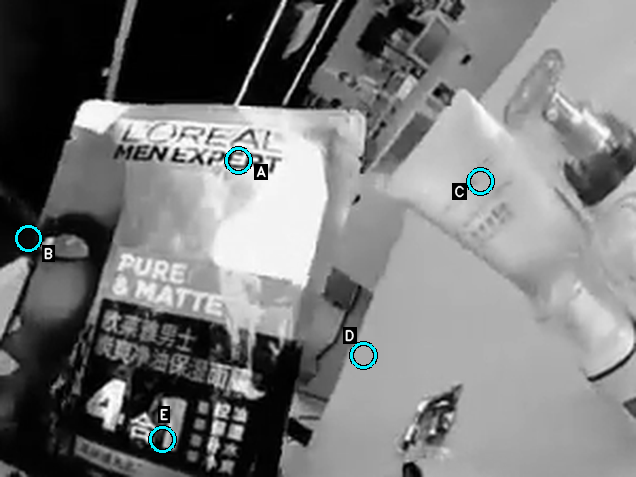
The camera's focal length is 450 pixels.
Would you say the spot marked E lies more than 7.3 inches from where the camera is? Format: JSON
{"value": false}
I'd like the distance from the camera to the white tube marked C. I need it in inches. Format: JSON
{"value_in": 7.2}
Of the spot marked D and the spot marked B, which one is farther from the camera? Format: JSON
{"value": "spot marked D"}
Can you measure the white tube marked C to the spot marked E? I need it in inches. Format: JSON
{"value_in": 6.2}
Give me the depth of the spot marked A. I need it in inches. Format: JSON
{"value_in": 5.7}
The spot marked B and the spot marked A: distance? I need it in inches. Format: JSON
{"value_in": 19.5}
